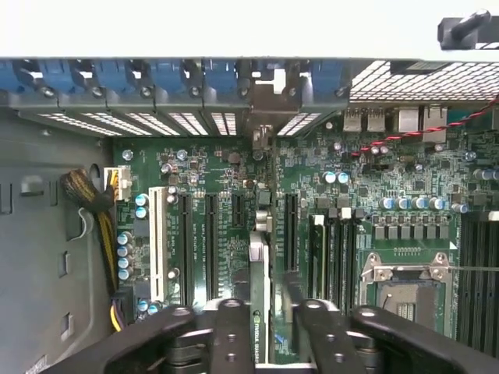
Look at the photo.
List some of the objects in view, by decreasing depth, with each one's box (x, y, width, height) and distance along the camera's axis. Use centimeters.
green motherboard: [114, 118, 385, 246]; 24.2 cm
blue plastic latch: [310, 60, 33, 38]; 11.8 cm
blue plastic latch: [205, 59, 32, 35]; 11.8 cm
blue plastic latch: [93, 59, 43, 35]; 11.7 cm
blue plastic latch: [38, 59, 47, 35]; 11.7 cm
blue plastic latch: [147, 59, 39, 34]; 11.7 cm

